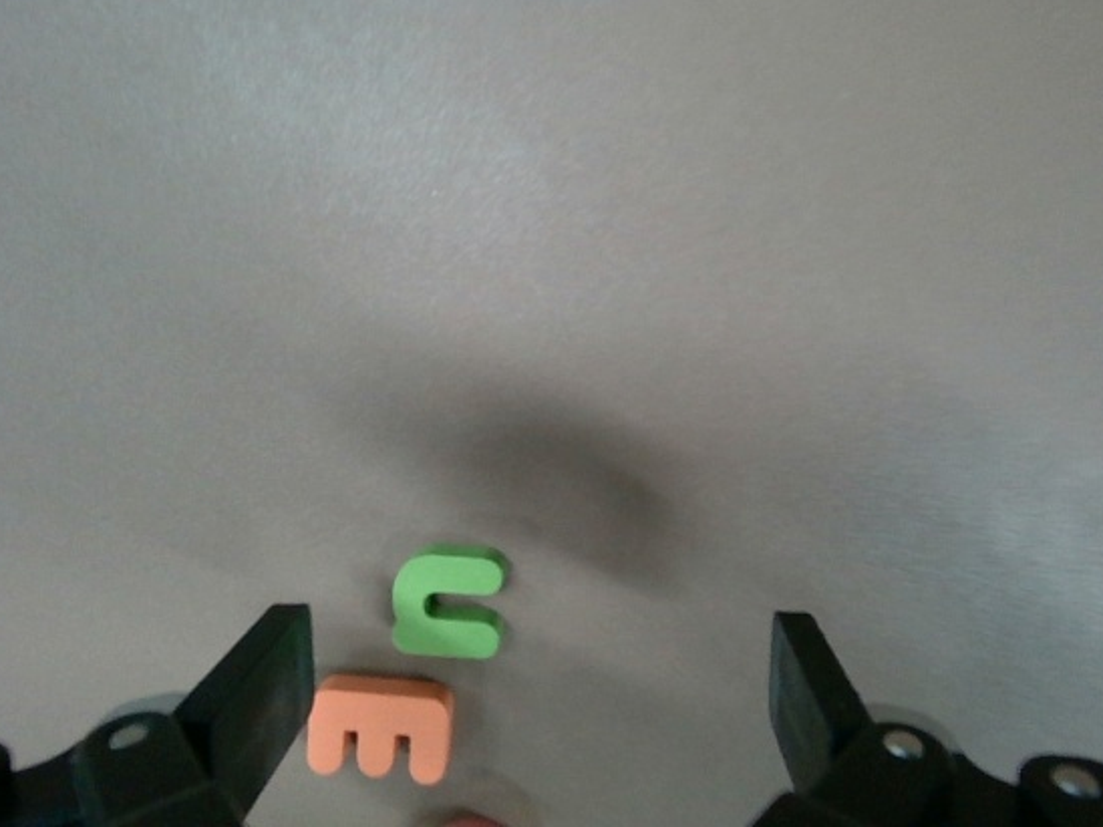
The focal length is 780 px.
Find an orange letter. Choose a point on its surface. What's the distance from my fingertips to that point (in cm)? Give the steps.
Where the fingertips would meet: at (543, 647), depth: about 16.4 cm
Orange letter: at (369, 711), depth: about 17.8 cm
Ahead = object depth - fingertip depth = 17.8 - 16.4 = 1.4 cm
Right of the fingertips: about -4.1 cm
Down from the fingertips: about 2.0 cm
Total distance = sqrt(ahead^2 + right^2 + down^2) = sqrt(1.4^2 + (-4.1)^2 + 2.0^2) = 4.8 cm
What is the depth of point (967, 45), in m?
0.17
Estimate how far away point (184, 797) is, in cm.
8.7
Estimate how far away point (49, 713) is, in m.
0.18
